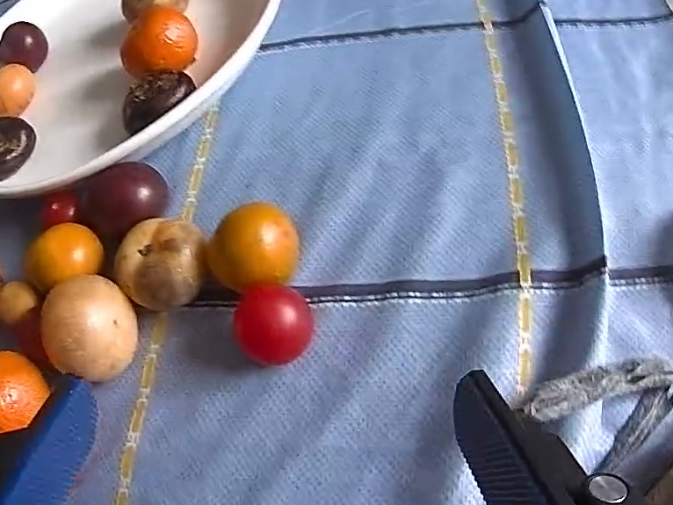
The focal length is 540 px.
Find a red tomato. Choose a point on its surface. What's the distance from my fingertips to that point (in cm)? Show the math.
Where the fingertips would meet: pixel (282, 385), depth ≈ 12.9 cm
Red tomato: pixel (271, 323), depth ≈ 19.8 cm
Forward = object depth − fingertip depth = 19.8 − 12.9 = 6.9 cm
Right of the fingertips ≈ -0.4 cm
Down from the fingertips ≈ -0.4 cm
Straight-line distance = √(forward² + right² + down²) = √(6.9² + (-0.4)² + (-0.4)²) = 6.9 cm
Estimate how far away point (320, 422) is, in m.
0.198
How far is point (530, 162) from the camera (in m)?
0.229
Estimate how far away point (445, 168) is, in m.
0.241
